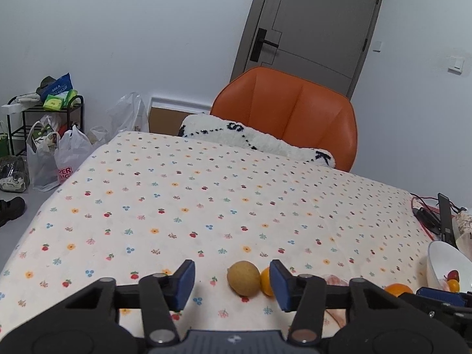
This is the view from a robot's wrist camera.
### If the larger orange at (401, 287) were shoved straight away from the brownish-yellow fruit at (244, 280), which way would it slide in the camera's view, right or left? Format: JSON
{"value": "right"}

### Which should a helper touch first if told to work through the objects from right to left in this photo, the brownish-yellow fruit at (244, 280) or the larger orange at (401, 287)? Format: JSON
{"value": "the larger orange"}

